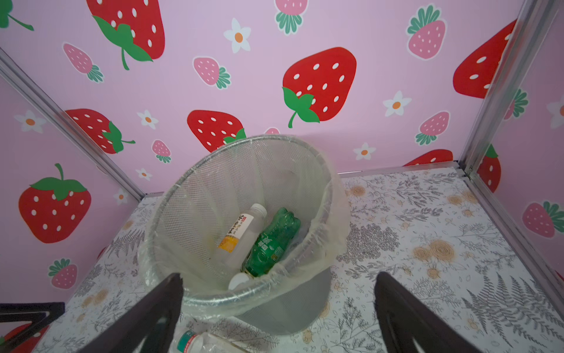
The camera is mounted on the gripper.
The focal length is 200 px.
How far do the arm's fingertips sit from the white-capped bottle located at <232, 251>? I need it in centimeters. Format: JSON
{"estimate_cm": 29.9}
